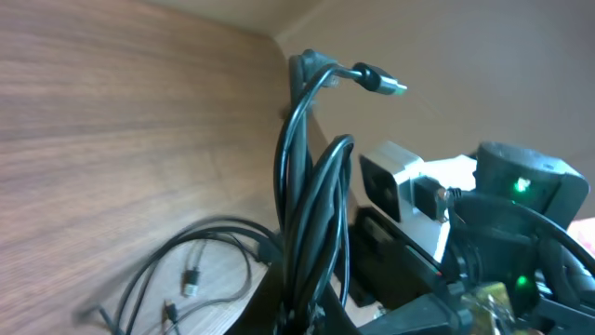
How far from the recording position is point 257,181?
1.894 feet

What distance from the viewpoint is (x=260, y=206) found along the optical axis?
0.557 metres

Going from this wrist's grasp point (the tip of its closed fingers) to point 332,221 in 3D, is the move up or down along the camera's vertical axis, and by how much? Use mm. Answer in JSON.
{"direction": "up", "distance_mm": 19}

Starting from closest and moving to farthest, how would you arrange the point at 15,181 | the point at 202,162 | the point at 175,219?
1. the point at 15,181
2. the point at 175,219
3. the point at 202,162

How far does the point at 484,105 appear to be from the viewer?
0.727 m

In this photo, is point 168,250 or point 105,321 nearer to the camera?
point 105,321

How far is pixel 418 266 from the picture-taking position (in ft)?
0.619

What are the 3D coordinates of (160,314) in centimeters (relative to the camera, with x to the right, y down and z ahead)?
(-15.8, 16.8, 34.3)

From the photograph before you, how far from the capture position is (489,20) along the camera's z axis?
0.699 m

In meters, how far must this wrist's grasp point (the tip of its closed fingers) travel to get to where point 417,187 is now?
0.121

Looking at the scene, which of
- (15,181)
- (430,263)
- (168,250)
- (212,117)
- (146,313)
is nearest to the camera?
(430,263)

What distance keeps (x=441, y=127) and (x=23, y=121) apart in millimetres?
804

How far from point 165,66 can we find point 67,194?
0.905 feet

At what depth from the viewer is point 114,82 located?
0.418 m

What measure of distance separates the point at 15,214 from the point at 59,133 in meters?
0.100

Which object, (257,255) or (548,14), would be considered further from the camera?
(548,14)

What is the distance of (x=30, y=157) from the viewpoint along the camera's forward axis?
1.001 ft

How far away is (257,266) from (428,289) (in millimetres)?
357

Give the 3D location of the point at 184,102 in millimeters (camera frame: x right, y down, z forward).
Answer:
(-192, -111, 508)

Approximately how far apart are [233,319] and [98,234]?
0.686 ft

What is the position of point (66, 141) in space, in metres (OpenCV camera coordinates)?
(-0.262, -0.030, 0.338)

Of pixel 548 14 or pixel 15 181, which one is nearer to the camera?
pixel 15 181

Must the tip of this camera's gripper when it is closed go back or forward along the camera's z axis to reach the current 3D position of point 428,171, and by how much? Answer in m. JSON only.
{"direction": "forward", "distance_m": 0.094}

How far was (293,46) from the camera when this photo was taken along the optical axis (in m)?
0.904

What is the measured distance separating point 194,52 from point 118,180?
320 mm

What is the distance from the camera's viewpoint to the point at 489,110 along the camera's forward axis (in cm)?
72.4

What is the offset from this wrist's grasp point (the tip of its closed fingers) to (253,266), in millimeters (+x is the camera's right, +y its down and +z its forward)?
(-71, 124, 389)
